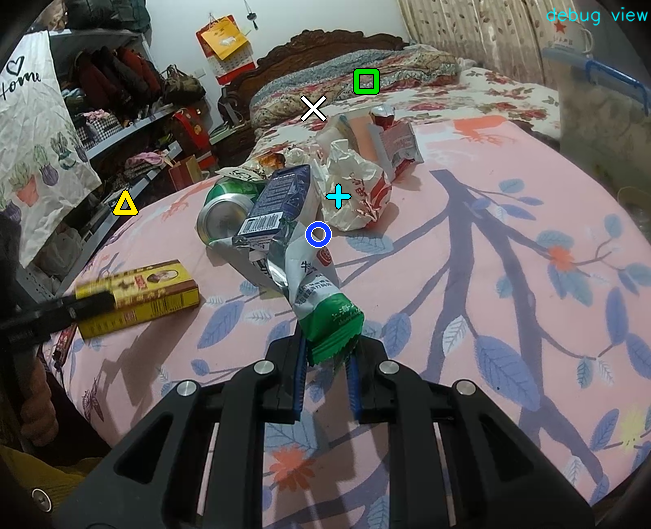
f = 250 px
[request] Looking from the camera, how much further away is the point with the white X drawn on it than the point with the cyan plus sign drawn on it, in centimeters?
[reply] 100.4 cm
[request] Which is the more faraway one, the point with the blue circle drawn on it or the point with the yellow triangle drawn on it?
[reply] the point with the yellow triangle drawn on it
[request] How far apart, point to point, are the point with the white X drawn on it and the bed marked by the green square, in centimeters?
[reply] 36.7 cm
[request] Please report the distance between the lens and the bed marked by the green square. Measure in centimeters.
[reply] 118.4 cm
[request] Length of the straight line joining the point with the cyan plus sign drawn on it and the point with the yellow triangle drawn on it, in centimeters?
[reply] 142.3 cm
